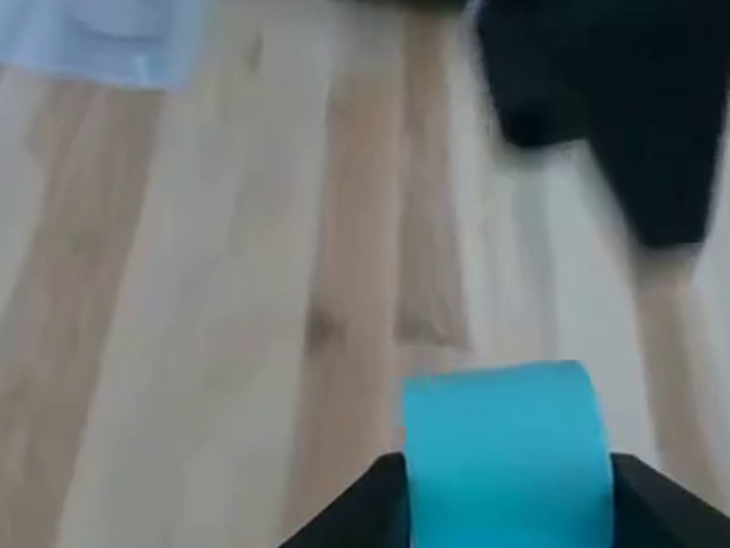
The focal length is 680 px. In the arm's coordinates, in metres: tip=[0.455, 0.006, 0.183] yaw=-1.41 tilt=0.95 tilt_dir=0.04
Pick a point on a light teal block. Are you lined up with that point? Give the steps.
Light teal block: pixel (507, 477)
Going straight down, the gripper lands at: (500, 485)
Gap right in the image ≈ -0.002 m
Gap up in the image ≈ -0.004 m
Image right, in the arm's axes = (cos(yaw), sin(yaw)) = (cos(-1.41), sin(-1.41)) = (0.160, -0.987)
Image up, in the arm's axes = (-sin(yaw), cos(yaw)) = (0.987, 0.160)
Move = gap right * image right + gap up * image up = -0.002 * (0.160, -0.987) + (-0.004) * (0.987, 0.160) = (-0.004, 0.001) m
Goal = tip + move = (0.455, 0.006) + (-0.004, 0.001) = (0.451, 0.007) m
Distance to move = sqrt((-0.004)^2 + 0.001^2) = 0.004 m
Lined up (within 0.02 m)? 0.004 < 0.02, so yes
